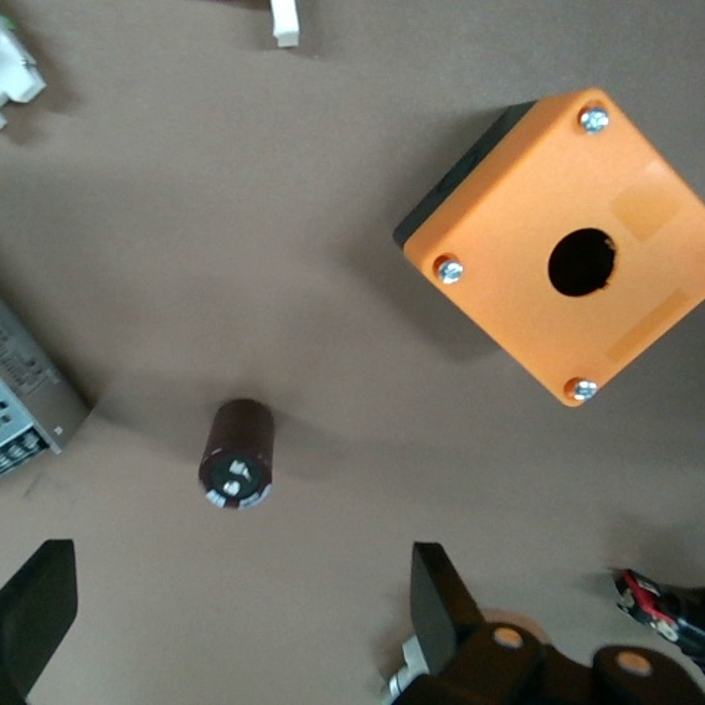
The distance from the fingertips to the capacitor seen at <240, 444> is 7.0 cm.
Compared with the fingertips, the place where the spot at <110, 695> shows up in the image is lower.
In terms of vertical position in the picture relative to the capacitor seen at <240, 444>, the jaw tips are further down.
